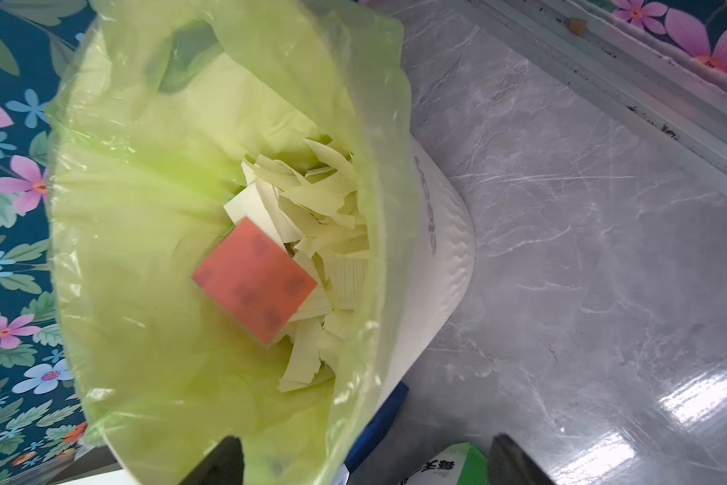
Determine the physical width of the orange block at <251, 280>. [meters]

0.09m

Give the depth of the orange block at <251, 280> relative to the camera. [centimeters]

30cm

